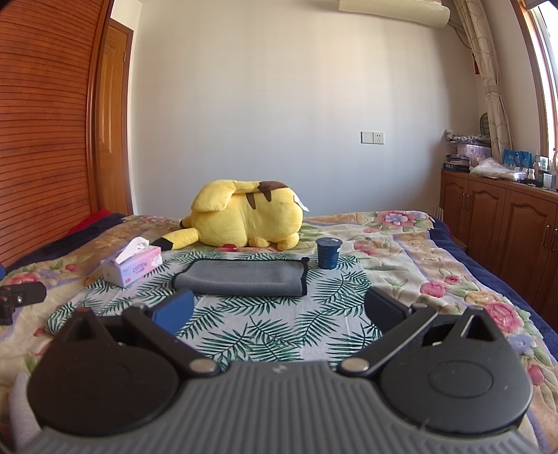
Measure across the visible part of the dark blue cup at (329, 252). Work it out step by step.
Physical size ~ 8.0 cm
Opposite edges: (329, 237), (329, 269)
Size in pixels = 269 - 237 = 32 px
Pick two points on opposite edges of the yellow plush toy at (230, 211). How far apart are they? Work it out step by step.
Physical size ~ 21.6 cm
Opposite edges: (230, 180), (230, 244)
Size in pixels = 244 - 180 = 64 px
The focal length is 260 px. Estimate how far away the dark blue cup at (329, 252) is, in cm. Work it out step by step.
Distance from the camera = focal length * physical size / size in pixels = 260 * 8.0 / 32 = 65.0 cm
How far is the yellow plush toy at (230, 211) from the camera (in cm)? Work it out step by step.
Distance from the camera = focal length * physical size / size in pixels = 260 * 21.6 / 64 = 87.8 cm
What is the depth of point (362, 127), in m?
1.655
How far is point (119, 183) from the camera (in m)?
1.734
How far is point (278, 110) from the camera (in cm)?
168.1
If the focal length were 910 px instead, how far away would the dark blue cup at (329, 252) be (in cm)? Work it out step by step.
Distance from the camera = focal length * physical size / size in pixels = 910 * 8.0 / 32 = 227.5 cm
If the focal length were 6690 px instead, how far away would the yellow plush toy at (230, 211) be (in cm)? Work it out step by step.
Distance from the camera = focal length * physical size / size in pixels = 6690 * 21.6 / 64 = 2257.9 cm
